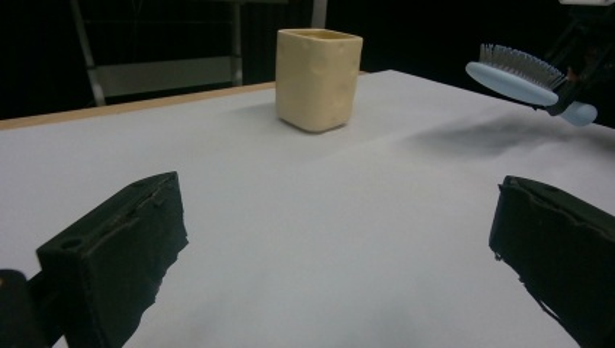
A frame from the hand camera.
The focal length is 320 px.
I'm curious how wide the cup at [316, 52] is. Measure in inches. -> 3.9 inches
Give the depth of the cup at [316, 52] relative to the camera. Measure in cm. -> 34.4 centimetres
